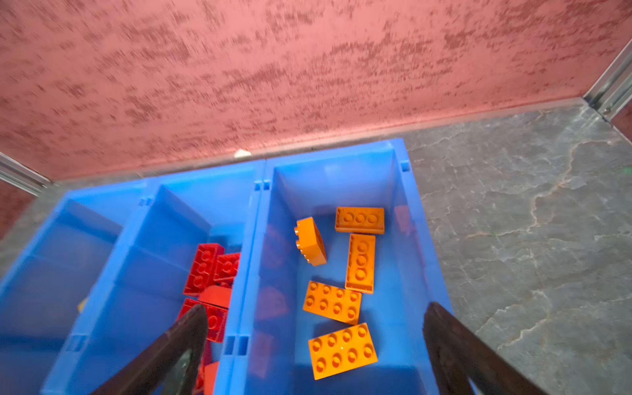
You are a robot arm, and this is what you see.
Q1. A sideways reach starts at the orange two-by-four brick near (341, 351) and ends at the red lego near (205, 262). Which image direction is that, left or right?
A1. Left.

Q2. If the orange two-by-four brick near (341, 351) is tapped gently on its right side as the camera sees it, so it shifts a bit, are the red lego near (205, 262) and the orange two-by-four brick near (341, 351) closer together or further apart afterwards?
A2. Closer together.

